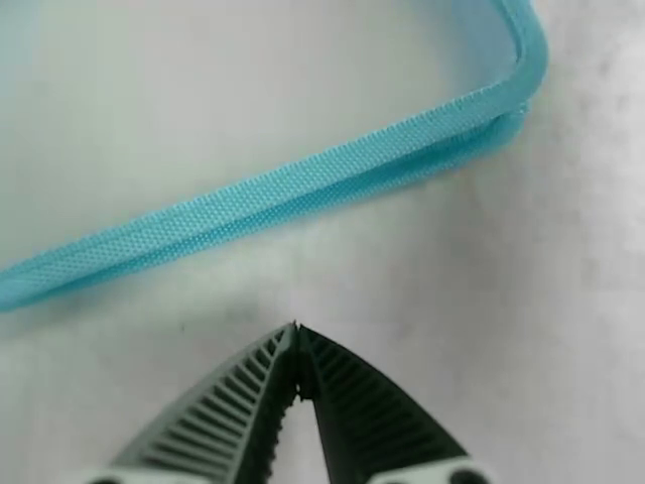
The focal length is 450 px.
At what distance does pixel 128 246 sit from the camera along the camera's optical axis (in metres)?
0.15

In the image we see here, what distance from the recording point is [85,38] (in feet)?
0.65

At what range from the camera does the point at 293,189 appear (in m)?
0.15

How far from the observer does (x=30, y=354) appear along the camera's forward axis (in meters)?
0.17

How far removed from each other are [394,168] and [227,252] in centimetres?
7.1

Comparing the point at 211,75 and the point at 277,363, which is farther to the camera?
the point at 211,75

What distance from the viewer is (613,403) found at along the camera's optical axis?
15.0 cm

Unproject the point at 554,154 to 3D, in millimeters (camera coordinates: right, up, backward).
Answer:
(87, 33, -172)

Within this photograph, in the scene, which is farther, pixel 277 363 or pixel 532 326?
pixel 532 326

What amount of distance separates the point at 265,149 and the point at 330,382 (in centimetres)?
10.6

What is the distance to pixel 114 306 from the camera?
0.563 feet

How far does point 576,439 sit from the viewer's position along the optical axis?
150mm

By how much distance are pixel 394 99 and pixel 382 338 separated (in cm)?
9.3

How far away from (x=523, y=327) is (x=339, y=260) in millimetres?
68

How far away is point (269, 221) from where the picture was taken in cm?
17.2

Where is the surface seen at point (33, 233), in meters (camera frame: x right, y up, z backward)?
(-0.113, 0.004, -0.180)

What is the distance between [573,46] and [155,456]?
20.0cm

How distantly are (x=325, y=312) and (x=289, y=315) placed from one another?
13mm

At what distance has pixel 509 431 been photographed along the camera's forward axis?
0.15 m

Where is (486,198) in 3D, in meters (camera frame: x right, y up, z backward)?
(0.061, 0.016, -0.170)
